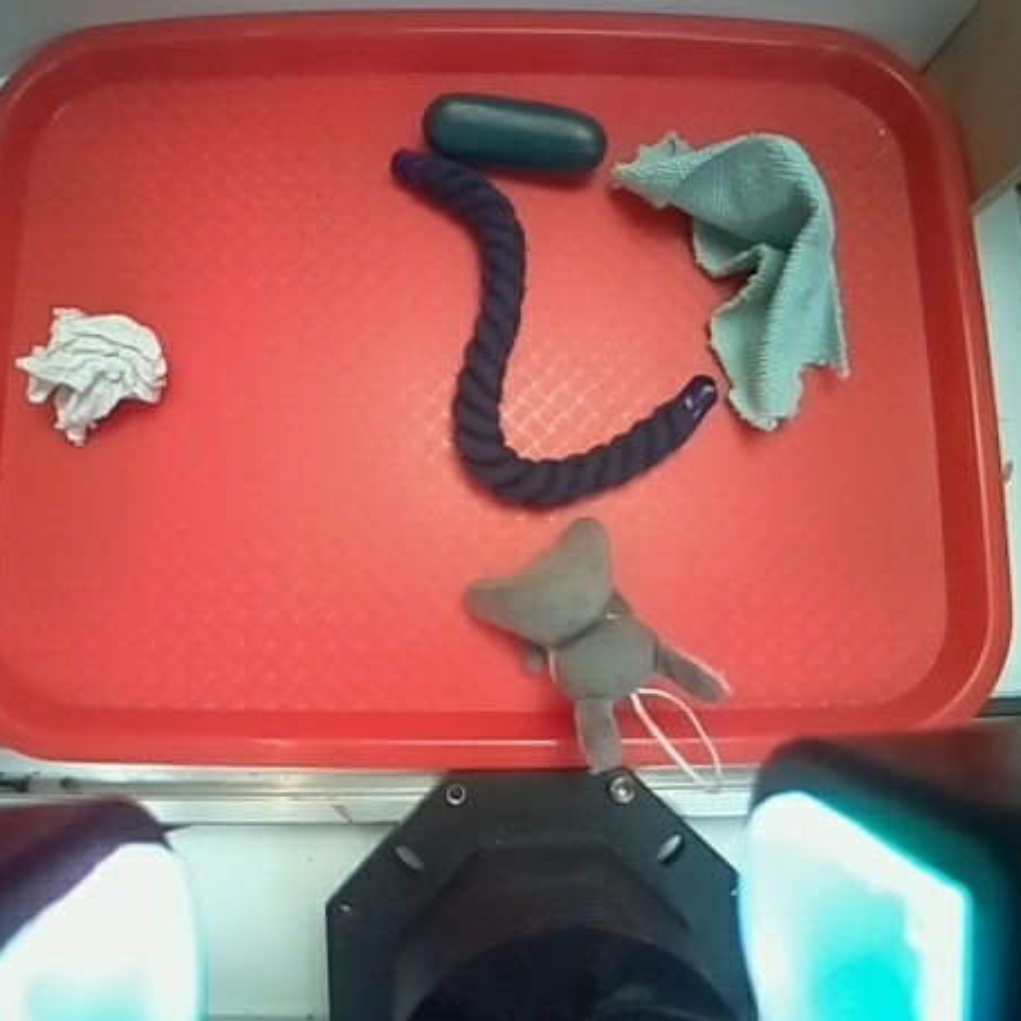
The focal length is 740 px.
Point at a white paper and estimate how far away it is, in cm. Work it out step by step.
Location: (93, 373)
Edge pixels: (54, 403), (140, 324)
Apparent span = √((140 - 54)² + (403 - 324)²) = 117 px
Physical span ≈ 4.4 cm
Distance from the camera = focal length · physical span / apparent span = 740 · 4.4 / 117 = 27.8 cm
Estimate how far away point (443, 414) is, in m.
0.279
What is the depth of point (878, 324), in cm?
28.4
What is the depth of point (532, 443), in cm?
27.8
